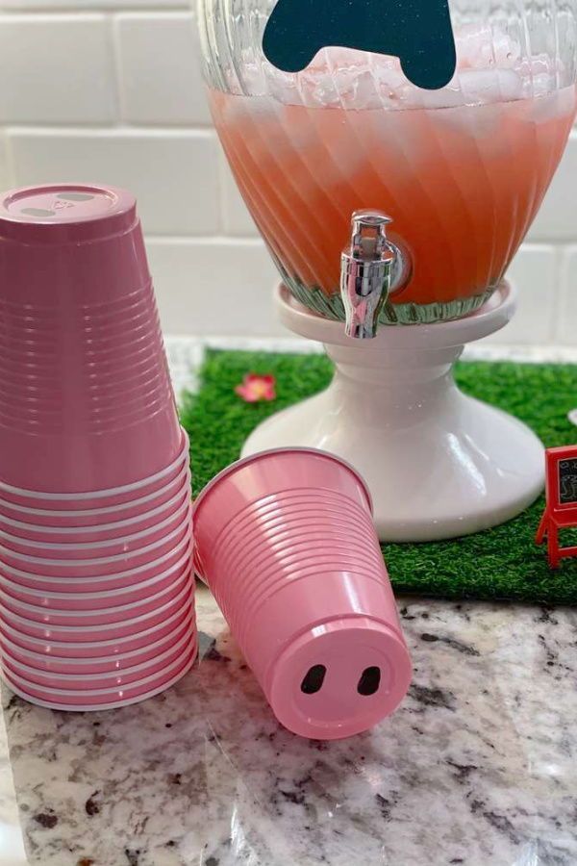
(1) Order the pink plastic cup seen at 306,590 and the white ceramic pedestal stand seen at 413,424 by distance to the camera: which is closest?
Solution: The pink plastic cup is nearer.
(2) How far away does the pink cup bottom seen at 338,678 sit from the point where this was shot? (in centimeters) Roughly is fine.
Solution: I'd say 75 centimeters.
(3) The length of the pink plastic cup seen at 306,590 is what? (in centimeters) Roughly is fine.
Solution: Maybe 14 centimeters.
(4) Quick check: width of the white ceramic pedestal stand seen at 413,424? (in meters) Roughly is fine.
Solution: Maybe 0.19 meters.
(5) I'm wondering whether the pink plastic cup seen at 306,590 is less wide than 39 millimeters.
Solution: No.
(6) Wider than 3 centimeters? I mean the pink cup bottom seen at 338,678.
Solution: Yes.
